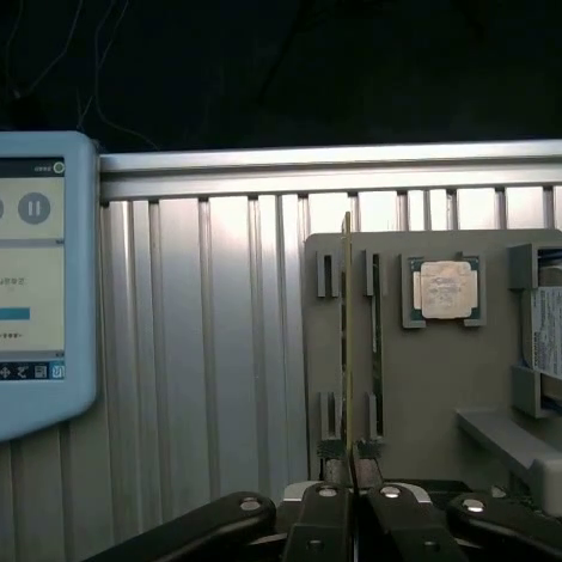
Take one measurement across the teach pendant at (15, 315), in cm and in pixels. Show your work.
Real size ≈ 22.0 cm
Opposite edges: (15, 133), (15, 437)
Apparent size = 437 − 133 = 304 px
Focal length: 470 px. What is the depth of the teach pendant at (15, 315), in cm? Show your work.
Distance = focal length × real size / apparent size = 470 × 22.0 / 304 = 34.0 cm
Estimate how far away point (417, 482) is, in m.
0.357
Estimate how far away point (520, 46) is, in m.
1.208
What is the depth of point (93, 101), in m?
1.215
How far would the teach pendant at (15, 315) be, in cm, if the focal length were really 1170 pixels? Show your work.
Distance = focal length × real size / apparent size = 1170 × 22.0 / 304 = 84.7 cm
